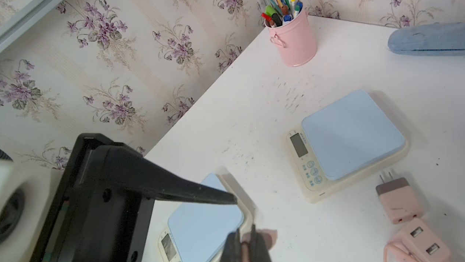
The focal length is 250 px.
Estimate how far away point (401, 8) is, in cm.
52.9
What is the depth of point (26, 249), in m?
0.106
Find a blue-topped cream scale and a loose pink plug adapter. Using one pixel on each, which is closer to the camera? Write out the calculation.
Blue-topped cream scale: at (346, 138), depth ≈ 40.4 cm
Loose pink plug adapter: at (399, 198), depth ≈ 32.7 cm
Depths: 32.7 < 40.4
Closer to the camera: loose pink plug adapter
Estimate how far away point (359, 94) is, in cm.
43.9
